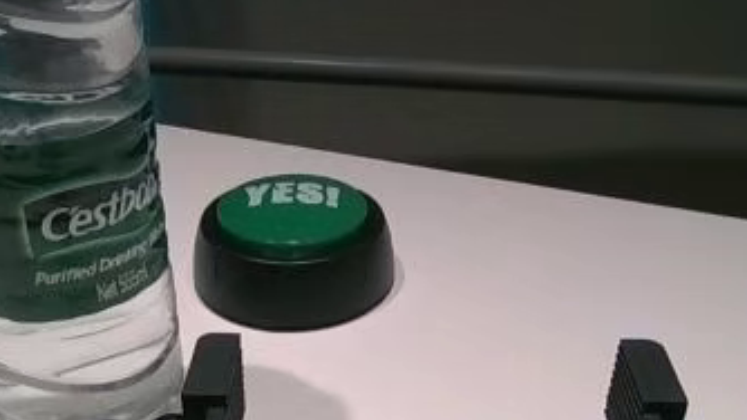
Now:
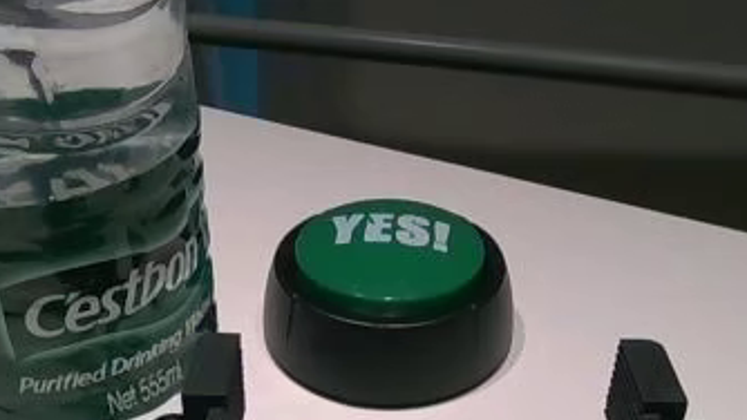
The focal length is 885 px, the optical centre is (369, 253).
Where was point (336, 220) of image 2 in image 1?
[248, 189]
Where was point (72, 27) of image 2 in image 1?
[76, 20]
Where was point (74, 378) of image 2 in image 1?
[74, 272]
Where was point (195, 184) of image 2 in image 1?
[151, 137]
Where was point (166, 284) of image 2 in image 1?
[135, 205]
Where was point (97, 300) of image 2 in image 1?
[90, 213]
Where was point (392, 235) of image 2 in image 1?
[294, 197]
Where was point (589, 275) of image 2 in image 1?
[454, 227]
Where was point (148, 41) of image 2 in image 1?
[123, 31]
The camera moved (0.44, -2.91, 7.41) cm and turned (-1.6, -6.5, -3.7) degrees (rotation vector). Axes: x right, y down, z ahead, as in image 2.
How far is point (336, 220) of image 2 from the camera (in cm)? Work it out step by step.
Match in image 1: (248, 189)
Lens distortion: small
Corrected for the turn = (248, 189) rotated by (1.6, 6.5, 3.7) degrees = (354, 160)
Parallax in y = 160 - 220 = -60 px
Pixels from centre = 160 - 253 = -93 px
Depth = (focal length * move down - pixels from centre * move ahead) / parallax = (885 * (-2.91) - (-93) * 7.41) / (-60) = (-2575.35 - (-689.13)) / (-60) = -1886.22 / (-60) = 31.4 cm
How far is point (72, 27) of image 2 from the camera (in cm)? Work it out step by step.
Match in image 1: (76, 20)
Lens distortion: small
Corrected for the turn = (76, 20) rotated by (1.6, 6.5, 3.7) degrees = (198, -14)
Parallax in x = 198 - 72 = 126 px
Pixels from centre = 198 - 369 = -171 px
Depth = (focal length * move right - pixels from centre * move ahead) / parallax = (885 * 0.44 - (-171) * 7.41) / 126 = (389.4 - (-1267.11)) / 126 = 1656.51 / 126 = 13.1 cm
